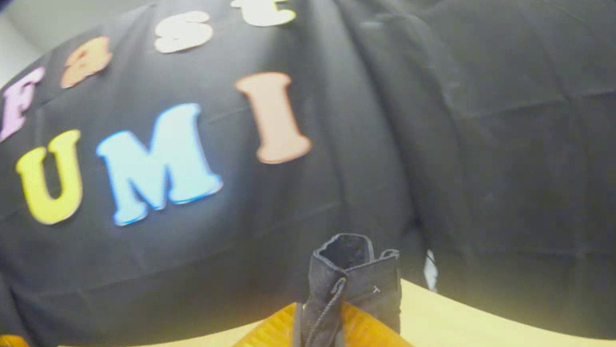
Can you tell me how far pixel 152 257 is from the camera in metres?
0.626

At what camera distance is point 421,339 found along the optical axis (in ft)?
1.118

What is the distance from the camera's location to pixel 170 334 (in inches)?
23.38

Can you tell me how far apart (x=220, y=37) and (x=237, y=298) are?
100.1 cm

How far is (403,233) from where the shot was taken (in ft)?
2.596

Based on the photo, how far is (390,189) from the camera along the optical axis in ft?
2.590

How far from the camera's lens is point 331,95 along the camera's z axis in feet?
2.630

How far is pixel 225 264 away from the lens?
2.242ft

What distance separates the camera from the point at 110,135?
0.631 metres

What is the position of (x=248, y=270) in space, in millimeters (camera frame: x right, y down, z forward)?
(-180, 323, 697)

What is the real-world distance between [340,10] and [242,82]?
56.8 centimetres

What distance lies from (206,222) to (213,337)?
36.4 cm

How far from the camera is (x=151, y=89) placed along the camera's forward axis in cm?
68.5

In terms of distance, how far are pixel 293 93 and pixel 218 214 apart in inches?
19.09

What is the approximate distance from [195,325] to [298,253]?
1.463ft

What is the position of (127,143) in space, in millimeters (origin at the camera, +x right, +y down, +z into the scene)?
(-558, -116, 647)

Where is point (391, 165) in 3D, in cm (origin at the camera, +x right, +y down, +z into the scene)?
(26.8, -3.0, 79.0)

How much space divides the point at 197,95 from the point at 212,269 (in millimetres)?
604
